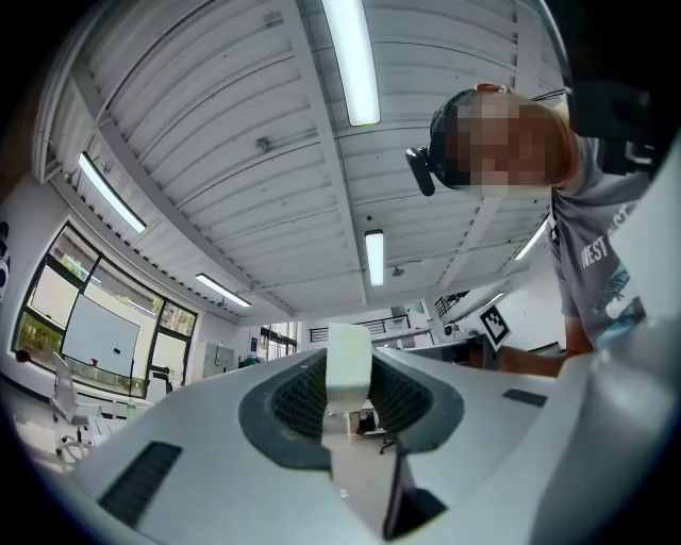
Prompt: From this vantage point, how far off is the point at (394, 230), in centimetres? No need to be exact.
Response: 212 cm

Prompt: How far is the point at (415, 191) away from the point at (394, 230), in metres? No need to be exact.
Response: 0.62 m

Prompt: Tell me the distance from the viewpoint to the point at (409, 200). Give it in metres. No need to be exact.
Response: 1.73 m

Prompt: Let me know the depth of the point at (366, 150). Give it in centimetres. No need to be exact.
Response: 126 cm

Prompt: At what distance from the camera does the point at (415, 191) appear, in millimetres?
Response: 1627 mm

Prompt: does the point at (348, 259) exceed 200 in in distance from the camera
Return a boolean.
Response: false

